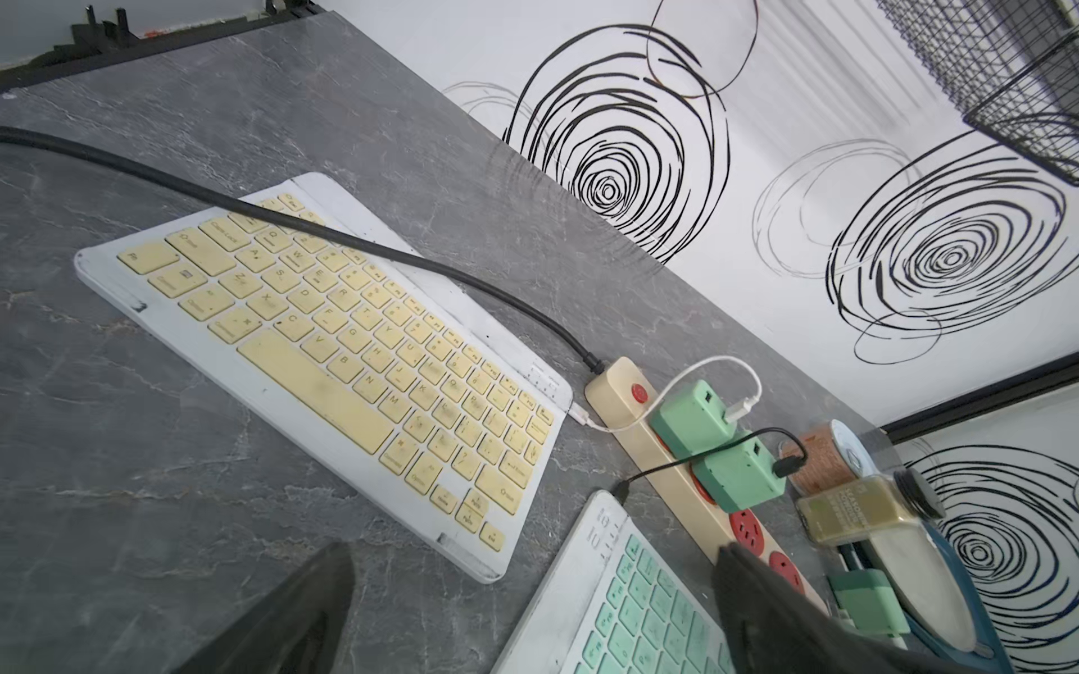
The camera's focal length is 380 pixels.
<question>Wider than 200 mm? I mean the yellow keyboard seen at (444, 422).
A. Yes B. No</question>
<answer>B.</answer>
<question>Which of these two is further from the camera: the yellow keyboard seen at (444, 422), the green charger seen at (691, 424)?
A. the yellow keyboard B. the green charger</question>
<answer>B.</answer>
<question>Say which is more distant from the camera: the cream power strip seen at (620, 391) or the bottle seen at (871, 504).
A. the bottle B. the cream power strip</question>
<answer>A.</answer>
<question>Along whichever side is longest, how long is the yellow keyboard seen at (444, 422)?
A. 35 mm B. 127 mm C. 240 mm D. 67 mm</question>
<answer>C.</answer>
